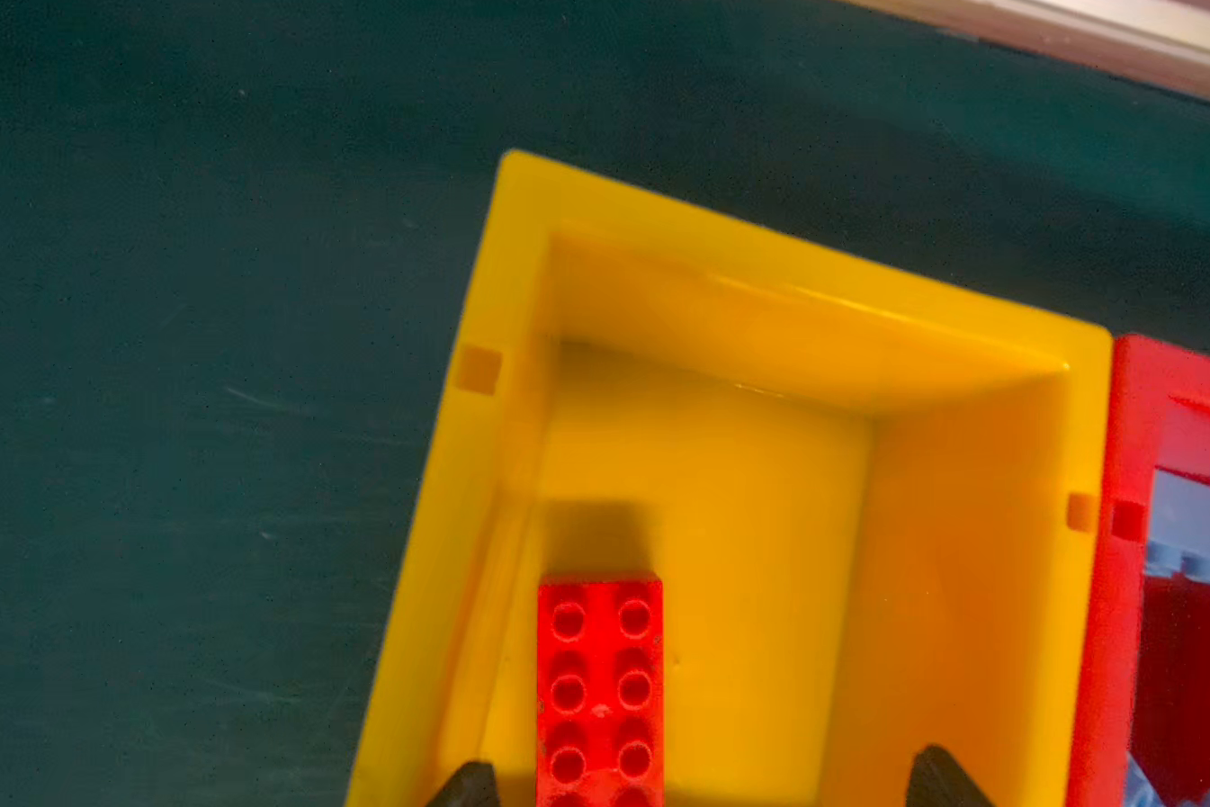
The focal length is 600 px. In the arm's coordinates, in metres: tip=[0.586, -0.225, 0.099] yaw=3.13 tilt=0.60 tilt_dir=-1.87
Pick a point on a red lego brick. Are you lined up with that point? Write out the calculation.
Red lego brick: at (600, 622)
Where the gripper would land if it went straight down: (645, 676)
Offset right in the picture ≈ -0.011 m
Offset up in the picture ≈ 0.013 m
Picture right, in the arm's axes = (cos(yaw), sin(yaw)) = (cos(3.13), sin(3.13)) = (-1.000, 0.012)
Picture up, in the arm's axes = (-sin(yaw), cos(yaw)) = (-0.012, -1.000)
Move = offset right × picture right + offset up × picture up = -0.011 × (-1.000, 0.012) + 0.013 × (-0.012, -1.000) = (0.011, -0.013) m
Target = tip + move = (0.586, -0.225) + (0.011, -0.013) = (0.597, -0.238) m
Length of the move = √(0.011² + (-0.013)²) = 0.017 m
Lined up (within 0.02 m)? 0.017 < 0.02, so yes
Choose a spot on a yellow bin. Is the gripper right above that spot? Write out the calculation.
Yellow bin: at (756, 416)
Where the gripper would land if it went straight down: (645, 676)
Offset right in the picture ≈ 0.035 m
Offset up in the picture ≈ 0.062 m
Picture right, in the arm's axes = (cos(yaw), sin(yaw)) = (cos(3.13), sin(3.13)) = (-1.000, 0.012)
Picture up, in the arm's axes = (-sin(yaw), cos(yaw)) = (-0.012, -1.000)
Move = offset right × picture right + offset up × picture up = 0.035 × (-1.000, 0.012) + 0.062 × (-0.012, -1.000) = (-0.036, -0.062) m
Target = tip + move = (0.586, -0.225) + (-0.036, -0.062) = (0.550, -0.287) m
Length of the move = √((-0.036)² + (-0.062)²) = 0.072 m
Lined up (within 0.02 m)? 0.072 ≥ 0.02, so no
